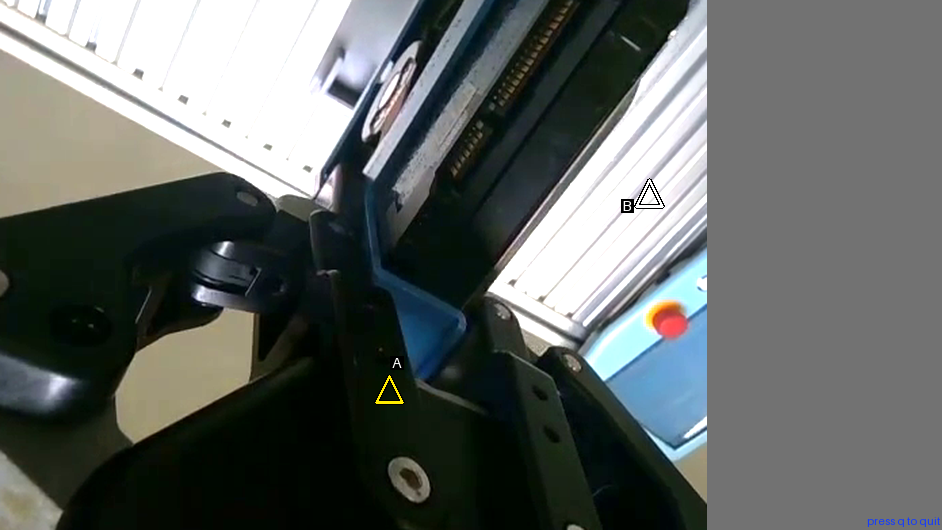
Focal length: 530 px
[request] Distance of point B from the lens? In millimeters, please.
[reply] 495
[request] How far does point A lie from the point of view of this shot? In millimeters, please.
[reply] 76
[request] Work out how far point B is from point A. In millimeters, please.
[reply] 511
